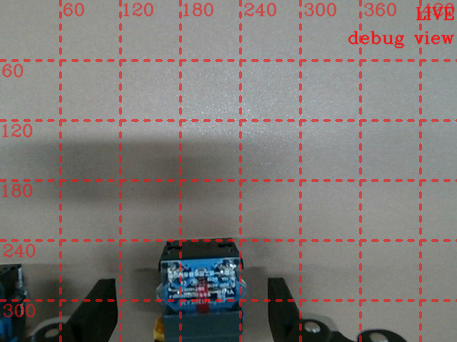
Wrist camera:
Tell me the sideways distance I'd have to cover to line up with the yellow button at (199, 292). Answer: 0.5 centimeters right or so.
